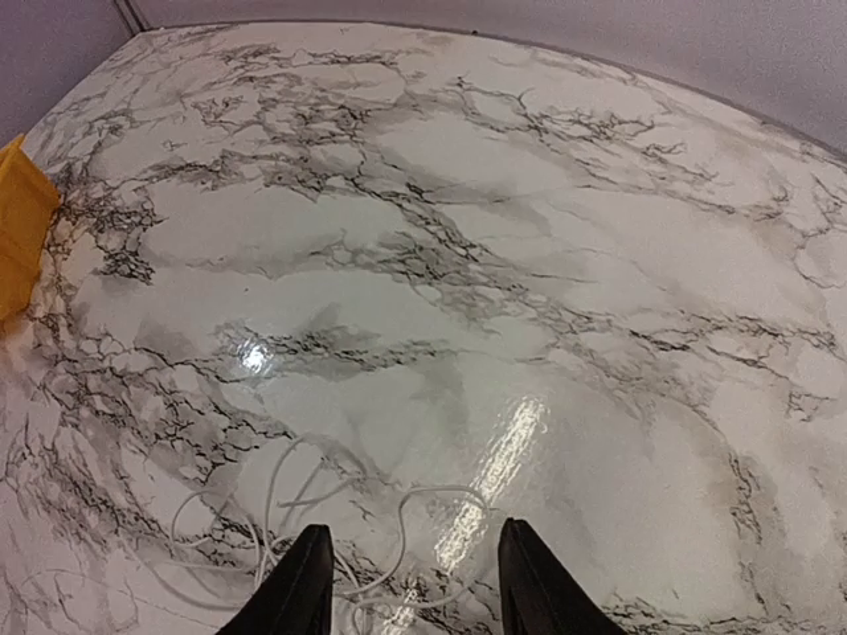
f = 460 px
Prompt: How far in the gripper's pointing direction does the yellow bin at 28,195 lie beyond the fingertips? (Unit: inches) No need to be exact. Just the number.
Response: 10

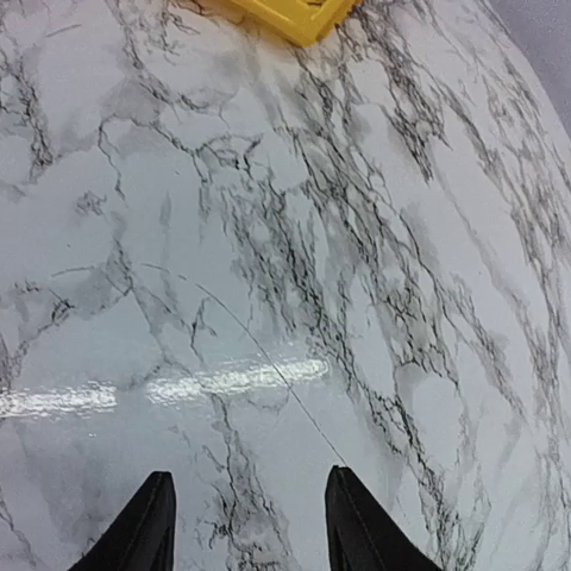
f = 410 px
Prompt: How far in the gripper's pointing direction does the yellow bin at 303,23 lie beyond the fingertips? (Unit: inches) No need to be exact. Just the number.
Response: 10

